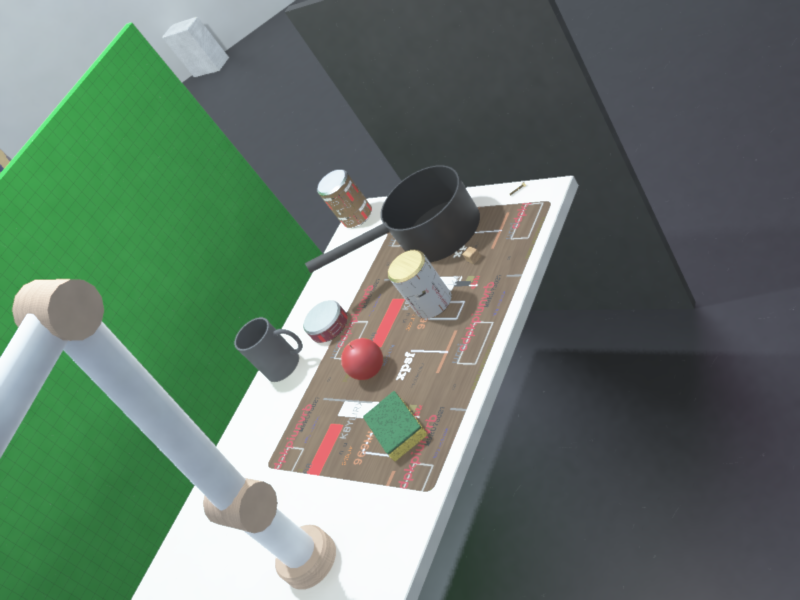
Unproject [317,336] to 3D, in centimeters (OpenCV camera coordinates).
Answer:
(-15.7, 6.9, 171.9)

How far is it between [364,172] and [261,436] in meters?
1.798

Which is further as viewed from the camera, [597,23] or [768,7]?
[597,23]

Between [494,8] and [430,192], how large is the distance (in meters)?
0.371

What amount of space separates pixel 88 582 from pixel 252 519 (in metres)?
0.672

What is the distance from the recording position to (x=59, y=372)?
1700mm

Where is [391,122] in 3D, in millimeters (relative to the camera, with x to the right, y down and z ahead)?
(-19, -396, 2020)

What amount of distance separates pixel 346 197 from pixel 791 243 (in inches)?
41.42

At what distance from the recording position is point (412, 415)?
4.766 ft

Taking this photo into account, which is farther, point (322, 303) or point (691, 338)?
point (691, 338)

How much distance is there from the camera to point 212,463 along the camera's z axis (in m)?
1.213

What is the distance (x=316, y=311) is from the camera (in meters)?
1.754

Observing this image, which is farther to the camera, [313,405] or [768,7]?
[768,7]

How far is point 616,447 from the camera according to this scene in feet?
6.540

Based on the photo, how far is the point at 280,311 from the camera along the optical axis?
7.067 feet

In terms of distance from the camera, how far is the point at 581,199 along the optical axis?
6.498 ft

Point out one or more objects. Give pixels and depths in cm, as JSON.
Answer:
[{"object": "pot", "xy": [415, 210], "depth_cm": 182.4}]

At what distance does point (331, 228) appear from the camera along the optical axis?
3165 mm
